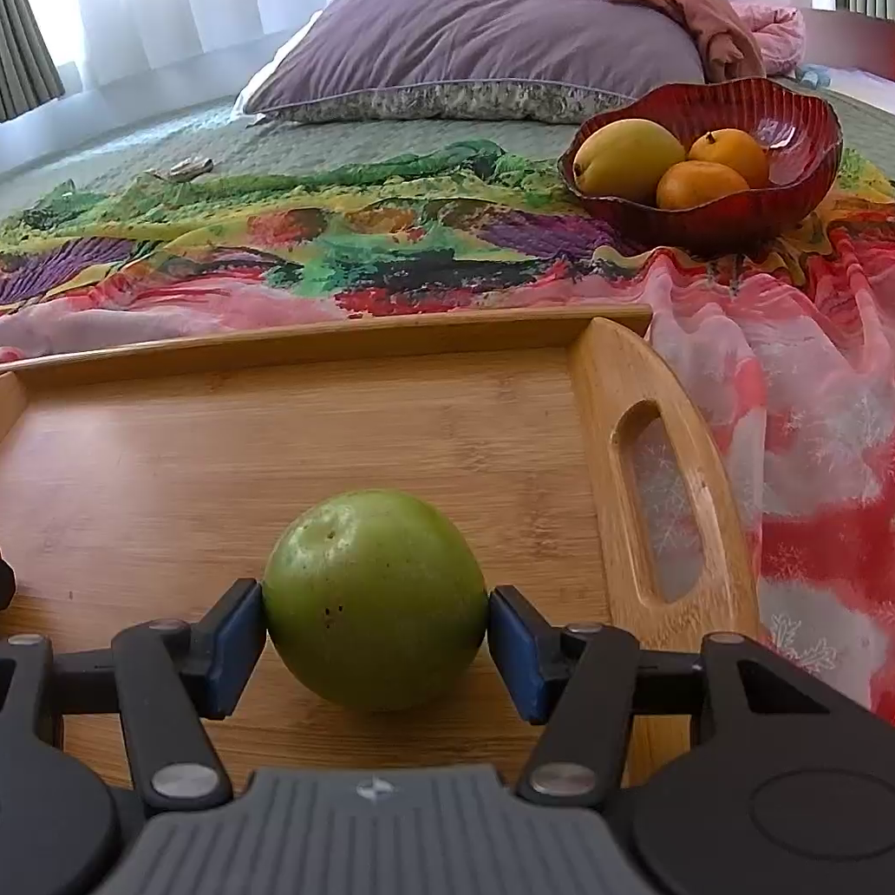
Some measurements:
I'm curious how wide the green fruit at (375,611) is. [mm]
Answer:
My estimate is 46 millimetres.
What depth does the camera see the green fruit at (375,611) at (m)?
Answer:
Approximately 0.120 metres.
